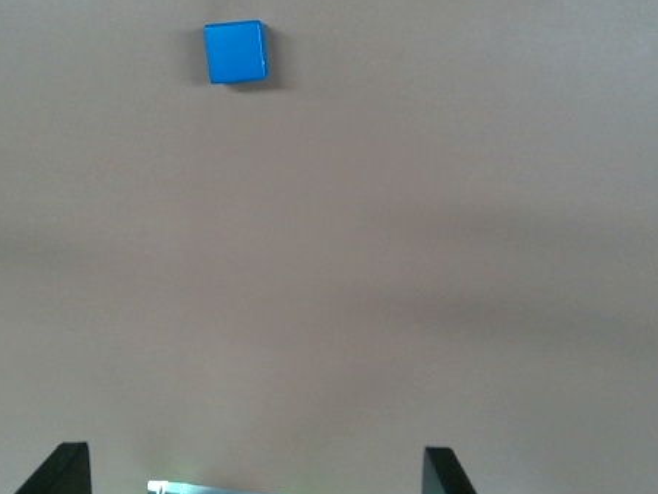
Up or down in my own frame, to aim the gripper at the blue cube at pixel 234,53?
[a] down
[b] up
b
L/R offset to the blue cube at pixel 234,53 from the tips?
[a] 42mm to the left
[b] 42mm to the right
a
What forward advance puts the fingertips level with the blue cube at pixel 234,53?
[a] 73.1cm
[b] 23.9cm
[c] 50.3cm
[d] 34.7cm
d
